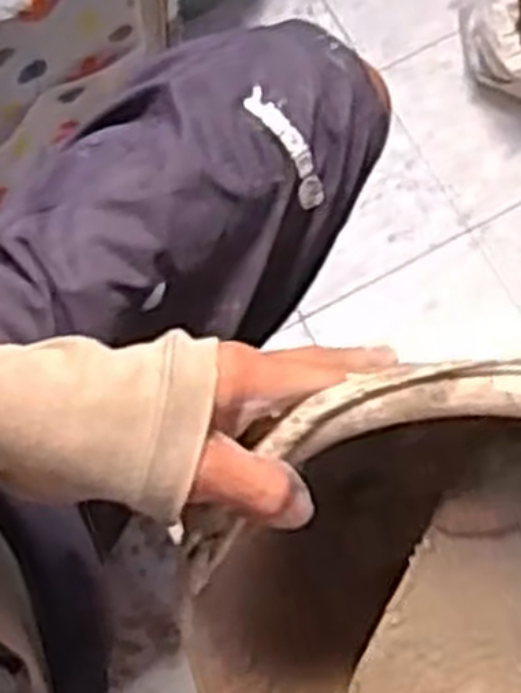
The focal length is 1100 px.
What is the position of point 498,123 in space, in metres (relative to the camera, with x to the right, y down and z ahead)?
(0.521, -0.491, 2.450)

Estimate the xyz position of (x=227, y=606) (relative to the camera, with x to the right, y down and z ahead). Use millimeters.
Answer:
(-18, 138, 594)

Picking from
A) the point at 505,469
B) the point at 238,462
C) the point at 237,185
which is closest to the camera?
the point at 238,462

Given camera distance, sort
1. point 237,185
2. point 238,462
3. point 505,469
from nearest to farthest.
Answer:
point 238,462 → point 505,469 → point 237,185

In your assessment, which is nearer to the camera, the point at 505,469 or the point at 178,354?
the point at 178,354

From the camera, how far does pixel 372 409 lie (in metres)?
0.398

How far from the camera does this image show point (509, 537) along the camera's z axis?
0.458 metres

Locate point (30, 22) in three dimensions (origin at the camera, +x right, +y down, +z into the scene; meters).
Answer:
(-0.268, -0.379, 1.254)

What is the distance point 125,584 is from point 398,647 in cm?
47.4

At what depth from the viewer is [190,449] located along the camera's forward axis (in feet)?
1.261

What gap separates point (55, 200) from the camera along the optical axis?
0.574 m

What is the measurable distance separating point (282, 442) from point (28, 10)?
3.159 ft

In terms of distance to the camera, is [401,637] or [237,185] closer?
[401,637]

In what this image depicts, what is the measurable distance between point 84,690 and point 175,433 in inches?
10.52

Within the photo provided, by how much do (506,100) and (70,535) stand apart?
206.1cm

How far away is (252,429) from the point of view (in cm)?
41.3

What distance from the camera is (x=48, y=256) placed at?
1.820ft

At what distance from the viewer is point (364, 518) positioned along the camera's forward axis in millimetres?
580

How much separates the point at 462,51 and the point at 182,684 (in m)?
1.493

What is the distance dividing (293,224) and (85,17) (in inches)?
32.55

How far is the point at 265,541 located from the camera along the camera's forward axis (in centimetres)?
59.1

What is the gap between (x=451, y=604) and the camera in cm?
45.6

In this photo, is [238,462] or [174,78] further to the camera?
[174,78]
